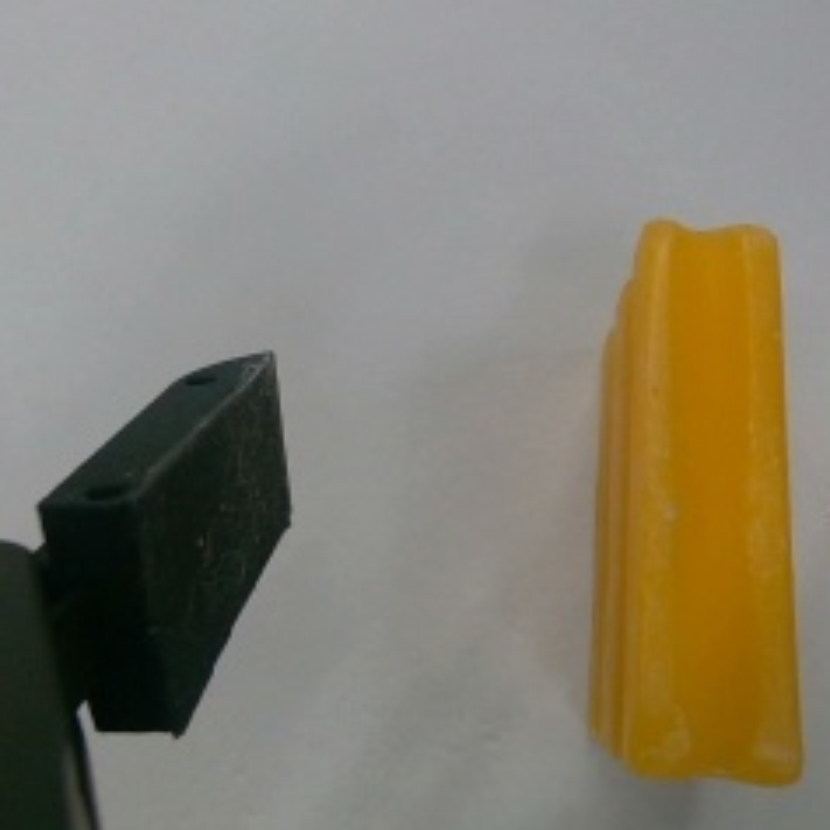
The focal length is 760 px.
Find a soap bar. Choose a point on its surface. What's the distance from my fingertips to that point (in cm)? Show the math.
Where the fingertips would meet: at (548, 387), depth ≈ 10.8 cm
Soap bar: at (691, 709), depth ≈ 13.4 cm
Ahead = object depth - fingertip depth = 13.4 - 10.8 = 2.6 cm
Right of the fingertips ≈ 2.6 cm
Down from the fingertips ≈ 5.5 cm
Distance = √(ahead² + right² + down²) = √(2.6² + 2.6² + 5.5²) = 6.6 cm
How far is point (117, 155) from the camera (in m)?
0.244
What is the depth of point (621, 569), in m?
0.156
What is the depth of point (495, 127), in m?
0.248
